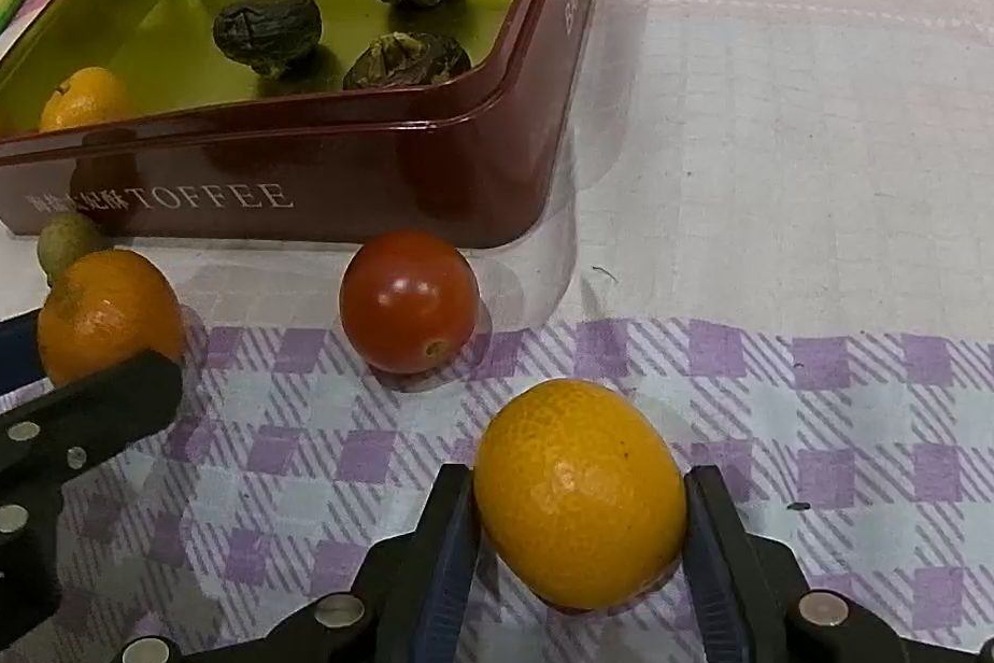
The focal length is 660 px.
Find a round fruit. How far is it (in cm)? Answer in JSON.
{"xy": [578, 484], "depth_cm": 10.3}
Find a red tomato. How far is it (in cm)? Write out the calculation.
Location: (410, 295)
Edge pixels: (409, 231), (409, 374)
Size in the image = 374 - 231 = 143 px
Real size ≈ 3.0 cm
Distance = focal length × real size / size in the image = 660 × 3.0 / 143 = 13.8 cm
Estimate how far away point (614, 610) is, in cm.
11.8
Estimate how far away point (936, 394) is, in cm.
13.4
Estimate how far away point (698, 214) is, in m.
0.163
